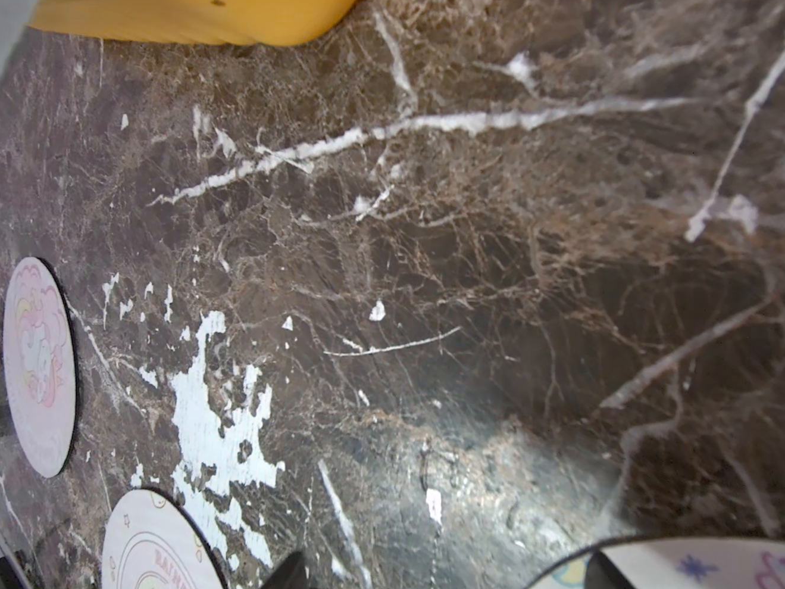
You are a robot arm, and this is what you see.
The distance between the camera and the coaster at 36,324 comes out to 0.344 m.
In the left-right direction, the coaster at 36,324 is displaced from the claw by 0.357 m left.
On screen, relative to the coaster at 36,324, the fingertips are lower.
